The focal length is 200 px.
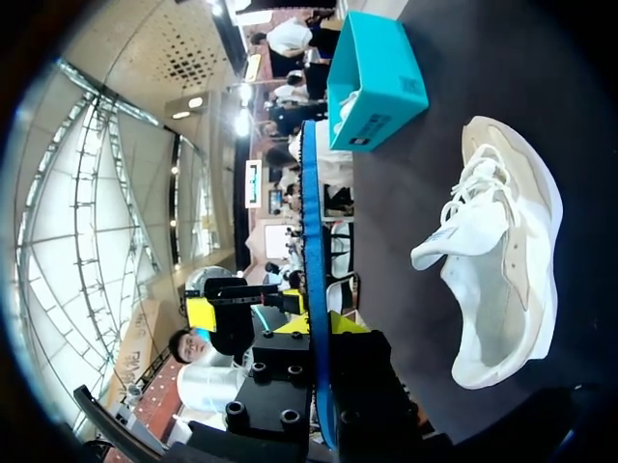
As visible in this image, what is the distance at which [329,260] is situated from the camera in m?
1.443

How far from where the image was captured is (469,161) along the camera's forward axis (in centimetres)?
15.3

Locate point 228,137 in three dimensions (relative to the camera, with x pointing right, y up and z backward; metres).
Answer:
(-2.875, 3.051, -5.201)

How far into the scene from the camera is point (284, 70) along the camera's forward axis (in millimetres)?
3933

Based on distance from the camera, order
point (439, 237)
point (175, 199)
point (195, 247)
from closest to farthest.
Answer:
1. point (439, 237)
2. point (175, 199)
3. point (195, 247)

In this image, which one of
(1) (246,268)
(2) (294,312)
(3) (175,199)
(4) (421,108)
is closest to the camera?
(2) (294,312)

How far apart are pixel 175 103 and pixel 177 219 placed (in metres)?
3.453

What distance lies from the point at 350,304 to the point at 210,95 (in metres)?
6.276

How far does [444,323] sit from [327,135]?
42.30 inches

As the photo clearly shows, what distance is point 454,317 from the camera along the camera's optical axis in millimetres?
272

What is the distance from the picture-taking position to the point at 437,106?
10.57 inches

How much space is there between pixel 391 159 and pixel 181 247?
6.306m

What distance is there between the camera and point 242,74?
160.50 inches

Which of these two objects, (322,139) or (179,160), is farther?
(179,160)

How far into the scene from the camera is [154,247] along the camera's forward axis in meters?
3.866

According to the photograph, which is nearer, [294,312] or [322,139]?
[294,312]

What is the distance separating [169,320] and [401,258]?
18.837 feet

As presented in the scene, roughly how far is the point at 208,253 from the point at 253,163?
10.547ft

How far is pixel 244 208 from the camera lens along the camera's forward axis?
6.213m

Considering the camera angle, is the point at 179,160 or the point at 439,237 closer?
the point at 439,237

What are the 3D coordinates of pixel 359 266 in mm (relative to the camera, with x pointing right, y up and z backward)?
(157, -125, -843)

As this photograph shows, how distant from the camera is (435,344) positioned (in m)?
0.312

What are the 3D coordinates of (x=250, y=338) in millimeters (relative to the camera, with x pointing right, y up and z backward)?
(-98, -137, -240)
